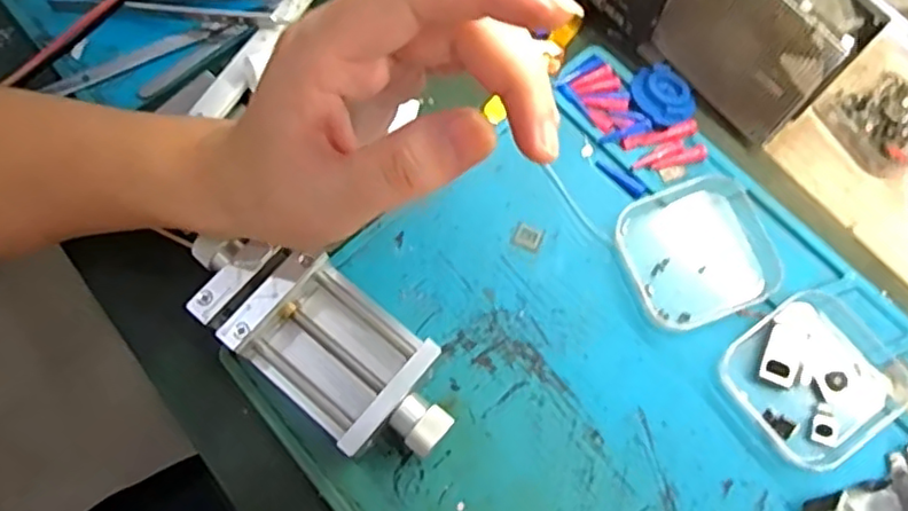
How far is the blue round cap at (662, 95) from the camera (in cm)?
35.2
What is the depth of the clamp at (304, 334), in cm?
31.0
